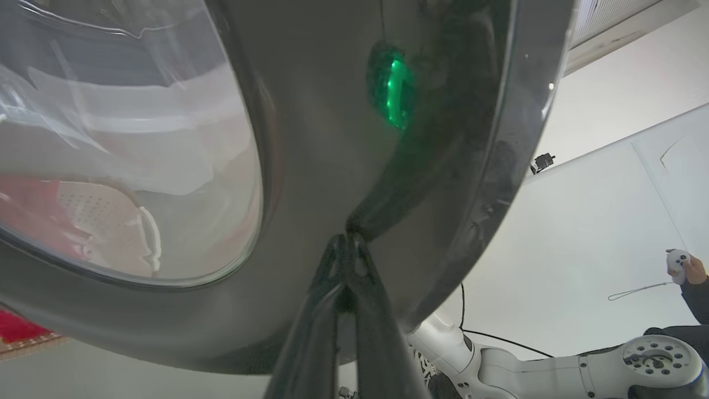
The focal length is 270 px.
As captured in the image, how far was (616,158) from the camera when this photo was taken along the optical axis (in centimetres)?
110.6

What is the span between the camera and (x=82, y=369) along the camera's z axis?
393mm

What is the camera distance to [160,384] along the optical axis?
46.0 cm

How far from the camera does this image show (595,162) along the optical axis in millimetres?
1135
